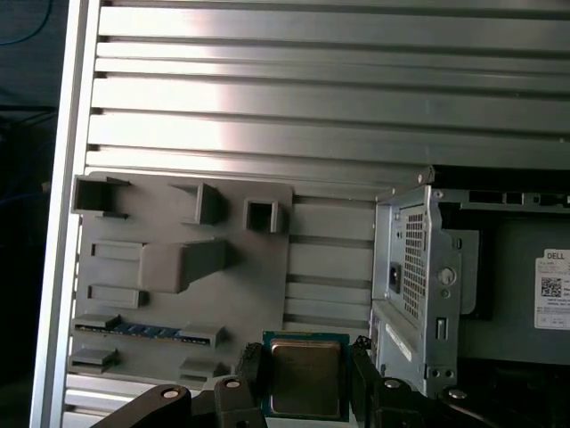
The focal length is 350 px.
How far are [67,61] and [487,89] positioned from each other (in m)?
0.442

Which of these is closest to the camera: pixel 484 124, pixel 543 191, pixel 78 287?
pixel 543 191

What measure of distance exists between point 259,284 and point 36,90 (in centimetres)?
142.0

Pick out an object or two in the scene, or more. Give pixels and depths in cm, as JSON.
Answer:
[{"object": "cpu", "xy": [305, 375], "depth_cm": 14.6}]

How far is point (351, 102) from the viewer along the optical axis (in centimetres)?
35.5

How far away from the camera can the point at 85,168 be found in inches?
14.85

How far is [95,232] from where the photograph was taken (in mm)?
367

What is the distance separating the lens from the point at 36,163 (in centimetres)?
127.8

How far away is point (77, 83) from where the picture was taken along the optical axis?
15.07 inches

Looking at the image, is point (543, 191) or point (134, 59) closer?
point (543, 191)

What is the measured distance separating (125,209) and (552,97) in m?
0.438

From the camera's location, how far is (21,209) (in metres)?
1.272

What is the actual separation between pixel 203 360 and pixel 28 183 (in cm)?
129.1

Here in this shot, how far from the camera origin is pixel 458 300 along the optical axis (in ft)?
0.581

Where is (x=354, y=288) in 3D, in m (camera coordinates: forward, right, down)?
(0.349, 0.069, 0.069)

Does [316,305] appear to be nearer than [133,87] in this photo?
Yes

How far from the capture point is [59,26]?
130.0 cm

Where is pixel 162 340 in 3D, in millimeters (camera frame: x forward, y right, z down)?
(337, -116, 116)
